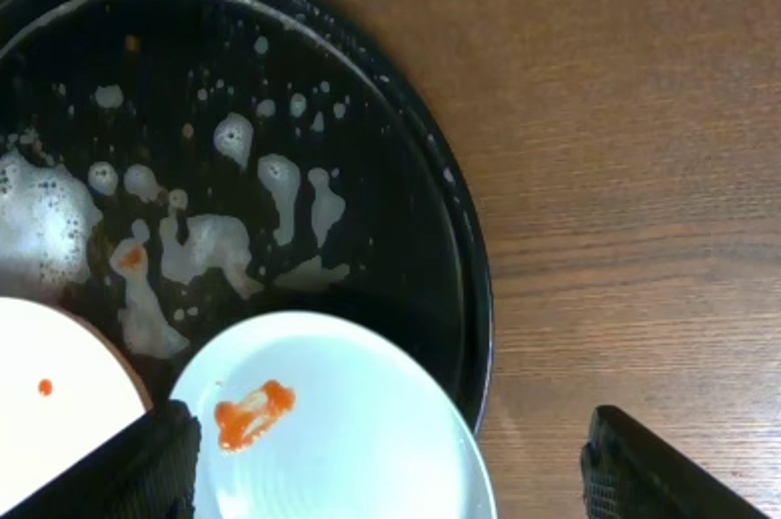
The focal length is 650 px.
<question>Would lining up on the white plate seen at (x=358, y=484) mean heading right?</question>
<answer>no</answer>
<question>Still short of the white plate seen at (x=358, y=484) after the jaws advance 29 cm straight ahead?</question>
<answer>no</answer>
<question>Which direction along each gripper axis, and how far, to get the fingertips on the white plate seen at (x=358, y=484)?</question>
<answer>left 1.5 cm; down 19.8 cm; forward 16.8 cm</answer>
